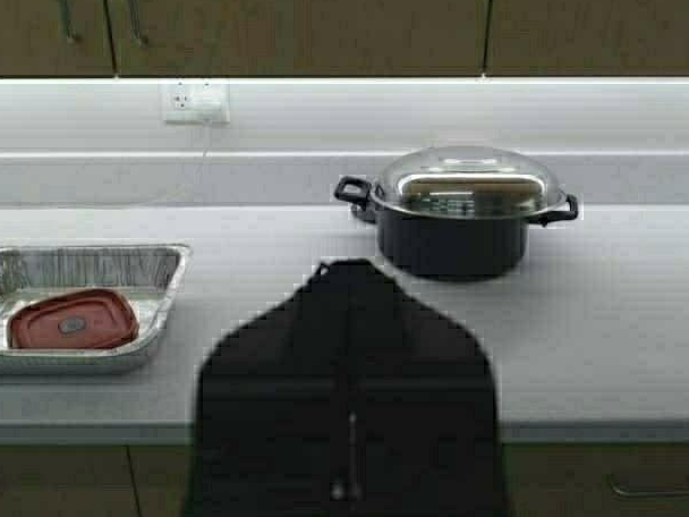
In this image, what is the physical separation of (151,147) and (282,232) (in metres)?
0.271

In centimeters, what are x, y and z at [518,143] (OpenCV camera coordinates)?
(28.8, -19.1, 118.7)

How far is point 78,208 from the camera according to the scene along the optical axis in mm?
1303

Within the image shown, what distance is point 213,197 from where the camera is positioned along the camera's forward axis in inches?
49.63

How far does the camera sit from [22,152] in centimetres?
127.5

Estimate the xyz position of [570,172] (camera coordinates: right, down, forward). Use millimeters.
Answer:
(383, -145, 1212)

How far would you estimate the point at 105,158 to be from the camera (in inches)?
49.39

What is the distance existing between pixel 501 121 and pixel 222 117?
0.460 meters

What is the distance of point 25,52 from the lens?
823mm

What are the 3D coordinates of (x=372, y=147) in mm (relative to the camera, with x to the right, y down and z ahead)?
(46, -185, 1212)

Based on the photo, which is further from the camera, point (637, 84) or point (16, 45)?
point (637, 84)

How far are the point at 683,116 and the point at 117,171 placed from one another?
949mm

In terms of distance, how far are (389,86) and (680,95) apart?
468 millimetres

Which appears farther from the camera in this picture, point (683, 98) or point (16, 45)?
point (683, 98)

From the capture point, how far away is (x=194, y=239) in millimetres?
1212

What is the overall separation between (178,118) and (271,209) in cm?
22.0

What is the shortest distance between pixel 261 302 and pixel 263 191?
279 mm

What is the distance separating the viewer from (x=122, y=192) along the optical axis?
1.268 meters

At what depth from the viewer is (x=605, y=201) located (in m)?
1.240

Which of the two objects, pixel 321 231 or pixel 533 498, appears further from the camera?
pixel 321 231

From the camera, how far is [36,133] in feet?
4.115
